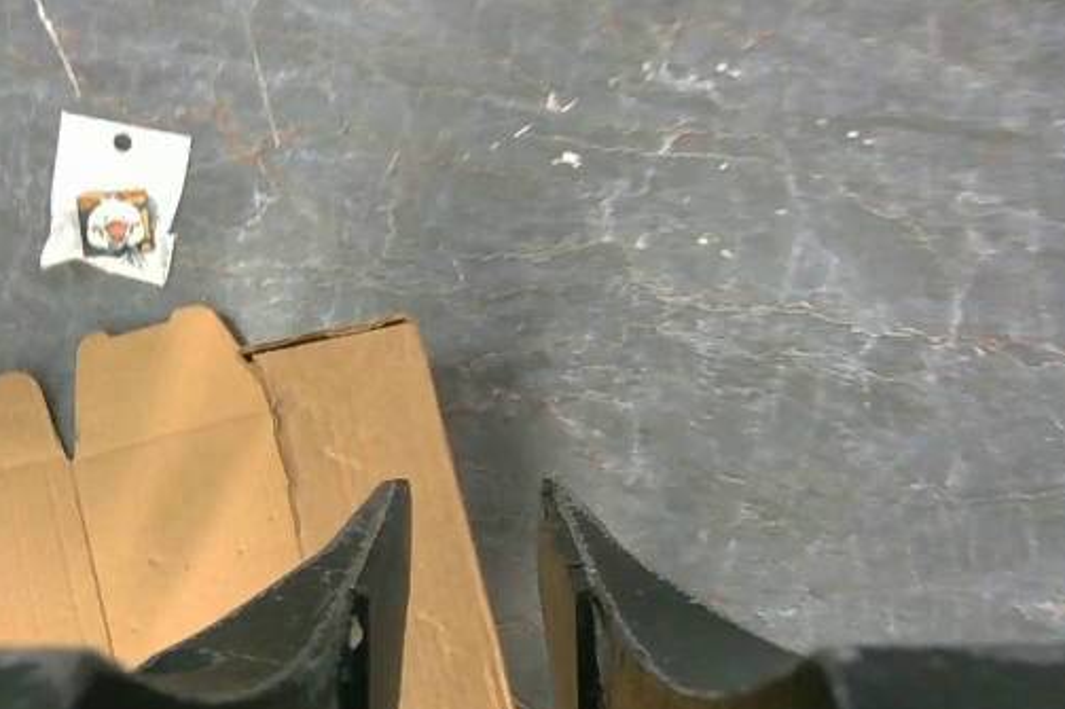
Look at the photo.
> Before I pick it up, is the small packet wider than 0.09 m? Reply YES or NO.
NO
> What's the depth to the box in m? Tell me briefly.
0.334 m.
